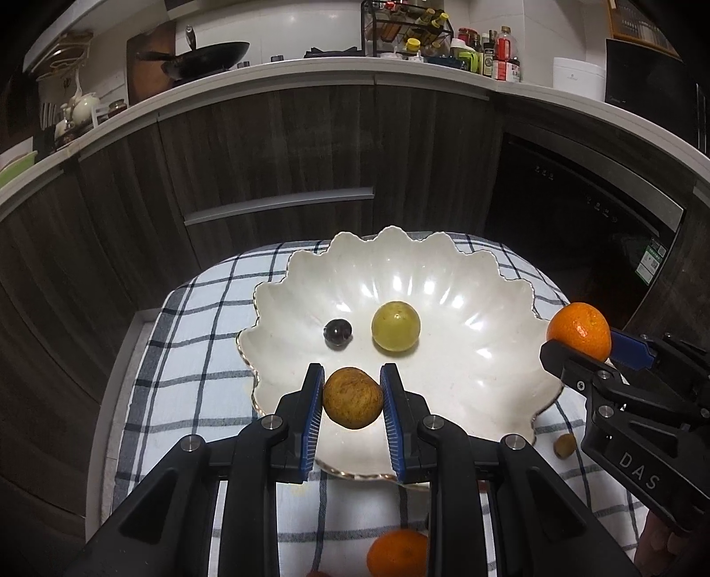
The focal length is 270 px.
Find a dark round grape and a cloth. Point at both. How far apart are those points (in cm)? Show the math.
Dark round grape: pixel (338, 331), depth ≈ 25.9 cm
Cloth: pixel (193, 381), depth ≈ 23.9 cm
Difference across the image ≈ 16.0 cm
Depth difference = 25.9 - 23.9 = 2.0 cm
Straight-line distance = sqrt(difference across the image^2 + depth difference^2) = sqrt(16.0^2 + 2.0^2) = 16.1 cm
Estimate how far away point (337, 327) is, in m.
0.261
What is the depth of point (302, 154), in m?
0.639
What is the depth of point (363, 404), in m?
0.098
